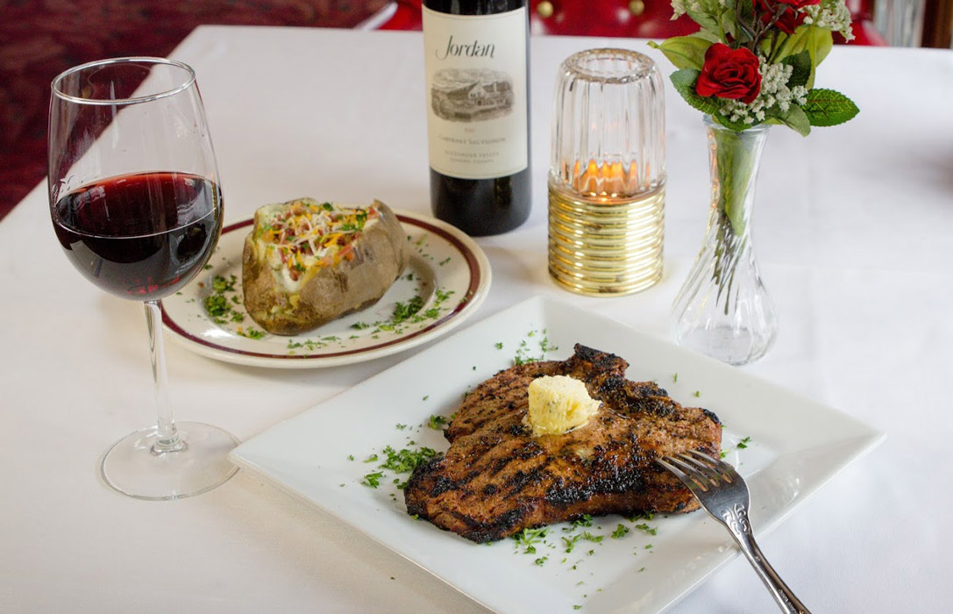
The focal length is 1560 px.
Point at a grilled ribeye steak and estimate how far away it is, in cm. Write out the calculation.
Pixel: (558, 465)
Edges: (407, 485), (719, 423)
Span in pixels = √((719 − 407)² + (485 − 423)²) = 318 px
Real span ≈ 14.8 cm
Distance from the camera = focal length × real span ÷ span in pixels = 1560 × 14.8 ÷ 318 = 72.6 cm
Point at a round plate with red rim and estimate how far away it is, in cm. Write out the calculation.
Pixel: (351, 335)
Edges: (165, 326), (488, 283)
Span in pixels = √((488 − 165)² + (326 − 283)²) = 326 px
Real span ≈ 18.6 cm
Distance from the camera = focal length × real span ÷ span in pixels = 1560 × 18.6 ÷ 326 = 89.0 cm
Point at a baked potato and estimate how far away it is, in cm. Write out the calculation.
Pixel: (318, 261)
Edges: (244, 288), (404, 232)
Span in pixels = √((404 − 244)² + (288 − 232)²) = 170 px
Real span ≈ 9.6 cm
Distance from the camera = focal length × real span ÷ span in pixels = 1560 × 9.6 ÷ 170 = 88.1 cm
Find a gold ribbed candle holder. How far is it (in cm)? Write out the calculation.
Pixel: (606, 174)
Edges: (604, 295), (610, 48)
Span in pixels = √((610 − 604)² + (295 − 48)²) = 247 px
Real span ≈ 14.3 cm
Distance from the camera = focal length × real span ÷ span in pixels = 1560 × 14.3 ÷ 247 = 90.3 cm
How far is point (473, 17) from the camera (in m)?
0.896
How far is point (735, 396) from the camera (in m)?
0.797
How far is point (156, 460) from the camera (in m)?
0.782
